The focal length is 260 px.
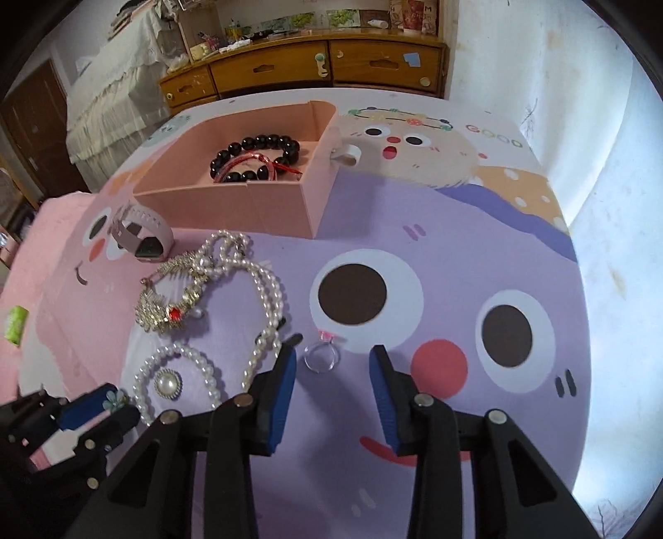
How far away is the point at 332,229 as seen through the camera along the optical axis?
0.570 feet

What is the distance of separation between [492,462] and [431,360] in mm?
79

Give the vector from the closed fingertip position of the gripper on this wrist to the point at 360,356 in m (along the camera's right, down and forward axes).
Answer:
(0.014, 0.001, 0.002)

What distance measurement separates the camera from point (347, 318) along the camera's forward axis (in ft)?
0.466

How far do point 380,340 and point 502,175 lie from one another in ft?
0.686

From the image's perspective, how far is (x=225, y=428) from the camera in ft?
0.201

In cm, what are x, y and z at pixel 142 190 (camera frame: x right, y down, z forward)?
(-17.9, -9.0, 17.7)

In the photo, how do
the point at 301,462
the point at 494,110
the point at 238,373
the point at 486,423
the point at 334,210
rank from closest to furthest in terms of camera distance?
the point at 486,423, the point at 301,462, the point at 238,373, the point at 334,210, the point at 494,110

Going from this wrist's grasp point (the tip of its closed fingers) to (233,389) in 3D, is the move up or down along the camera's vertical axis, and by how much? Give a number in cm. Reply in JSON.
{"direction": "down", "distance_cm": 2.2}

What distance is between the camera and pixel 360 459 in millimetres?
105

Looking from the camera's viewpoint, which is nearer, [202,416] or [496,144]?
[202,416]

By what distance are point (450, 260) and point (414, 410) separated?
0.112 metres

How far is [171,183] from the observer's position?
0.206 metres

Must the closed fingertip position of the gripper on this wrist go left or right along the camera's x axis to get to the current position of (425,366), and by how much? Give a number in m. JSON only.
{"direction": "right", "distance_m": 0.049}

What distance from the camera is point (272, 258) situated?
0.549 ft

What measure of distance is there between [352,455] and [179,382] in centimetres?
11.1

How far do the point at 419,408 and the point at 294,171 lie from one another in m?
0.196

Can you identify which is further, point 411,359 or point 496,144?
point 496,144

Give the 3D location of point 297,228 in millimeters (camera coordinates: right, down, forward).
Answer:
(-23, -38, 164)

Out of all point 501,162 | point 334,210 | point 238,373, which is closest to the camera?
point 238,373

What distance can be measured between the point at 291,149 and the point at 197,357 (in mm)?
189

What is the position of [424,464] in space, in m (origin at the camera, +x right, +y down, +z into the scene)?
(0.024, 0.046, 0.050)

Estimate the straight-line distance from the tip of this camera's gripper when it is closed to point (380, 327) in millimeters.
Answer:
30

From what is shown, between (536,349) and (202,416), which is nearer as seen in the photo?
(202,416)

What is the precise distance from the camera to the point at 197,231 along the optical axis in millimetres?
190

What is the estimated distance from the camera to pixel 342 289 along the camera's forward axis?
0.151 m

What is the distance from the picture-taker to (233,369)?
13.3 centimetres
